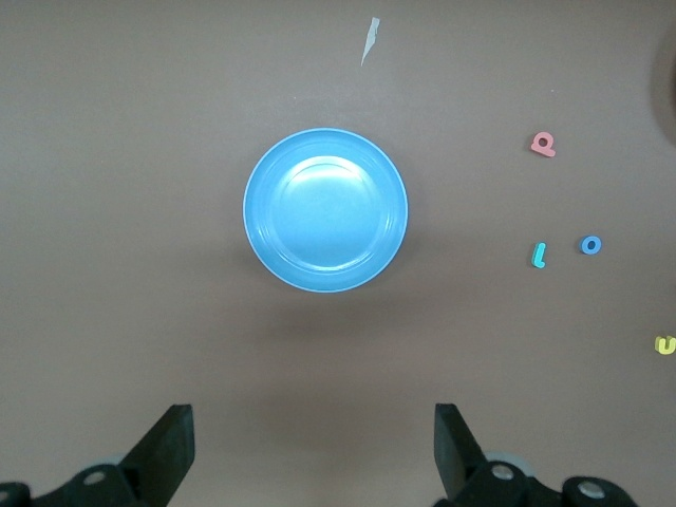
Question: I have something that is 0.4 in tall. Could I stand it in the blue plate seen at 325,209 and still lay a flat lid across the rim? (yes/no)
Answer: Yes.

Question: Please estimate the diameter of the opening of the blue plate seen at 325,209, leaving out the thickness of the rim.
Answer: About 7.3 in.

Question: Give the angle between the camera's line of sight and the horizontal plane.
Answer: About 79 deg.

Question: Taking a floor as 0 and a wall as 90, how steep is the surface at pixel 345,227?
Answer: About 2 deg.

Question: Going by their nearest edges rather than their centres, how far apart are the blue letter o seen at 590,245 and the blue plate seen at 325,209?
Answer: About 9.1 in.

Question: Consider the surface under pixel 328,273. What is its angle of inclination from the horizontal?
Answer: About 30 deg.

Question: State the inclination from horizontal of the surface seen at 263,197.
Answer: About 25 deg.

